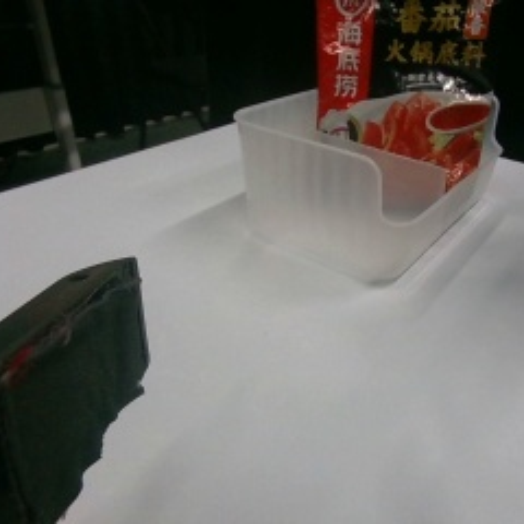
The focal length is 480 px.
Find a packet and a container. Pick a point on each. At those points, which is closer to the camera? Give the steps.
Packet: pixel (405, 84), depth ≈ 37.7 cm
Container: pixel (350, 201), depth ≈ 29.7 cm
Comparison: 29.7 < 37.7
Closer: container
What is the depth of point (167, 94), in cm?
258.8
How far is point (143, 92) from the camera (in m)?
2.474
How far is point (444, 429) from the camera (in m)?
0.231
